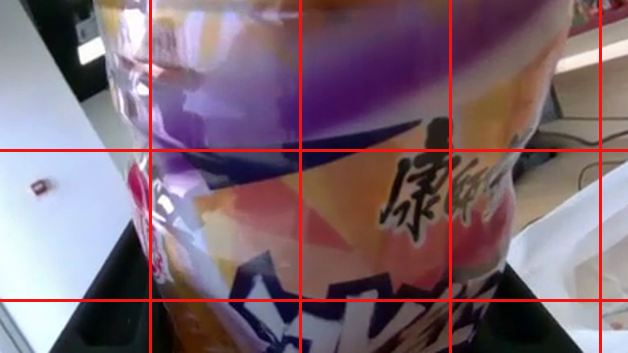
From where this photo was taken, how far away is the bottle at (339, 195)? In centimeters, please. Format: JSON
{"result_cm": 6.4}
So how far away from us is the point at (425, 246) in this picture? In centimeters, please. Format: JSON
{"result_cm": 7.0}
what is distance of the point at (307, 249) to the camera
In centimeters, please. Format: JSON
{"result_cm": 6.6}
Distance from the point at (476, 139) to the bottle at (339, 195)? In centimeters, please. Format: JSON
{"result_cm": 1.8}
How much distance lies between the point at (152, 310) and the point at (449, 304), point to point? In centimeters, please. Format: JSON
{"result_cm": 4.6}
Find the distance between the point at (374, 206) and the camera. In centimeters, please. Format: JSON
{"result_cm": 6.5}
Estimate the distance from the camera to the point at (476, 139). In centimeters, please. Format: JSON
{"result_cm": 6.7}
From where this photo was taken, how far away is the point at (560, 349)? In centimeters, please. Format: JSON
{"result_cm": 8.2}
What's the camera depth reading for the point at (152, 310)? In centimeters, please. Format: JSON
{"result_cm": 8.1}
